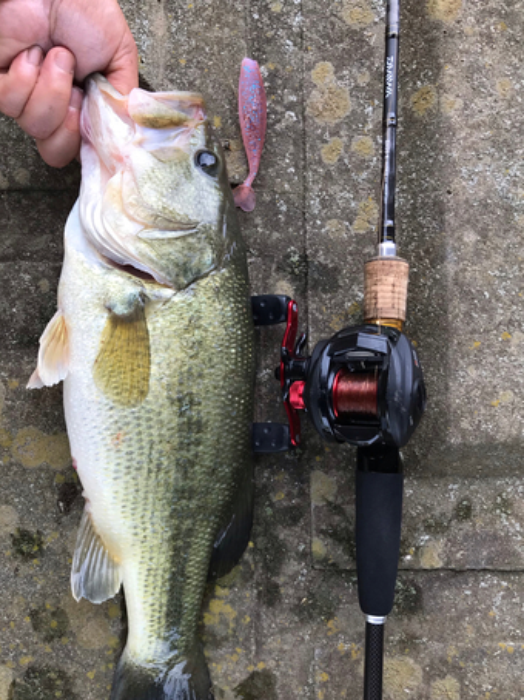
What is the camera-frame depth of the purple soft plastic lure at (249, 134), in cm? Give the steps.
Edges: (254, 60), (248, 212)
Physical size across the line of sight: about 11.3 cm
Size in the image = sqrt((254 - 248)^2 + (212 - 60)^2) = 152 px
Focal length: about 640 px
Depth = focal length * physical size / size in the image = 640 * 11.3 / 152 = 47.6 cm
